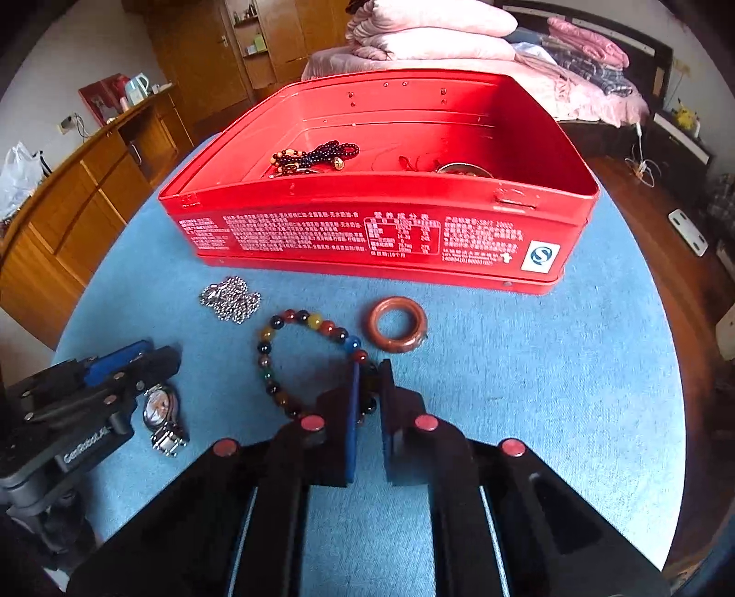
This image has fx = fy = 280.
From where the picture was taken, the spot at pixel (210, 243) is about 6.4 inches away.
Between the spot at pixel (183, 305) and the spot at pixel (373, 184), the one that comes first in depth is the spot at pixel (373, 184).
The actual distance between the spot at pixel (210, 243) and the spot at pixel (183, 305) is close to 2.0 inches.
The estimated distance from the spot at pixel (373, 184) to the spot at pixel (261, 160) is 7.6 inches.
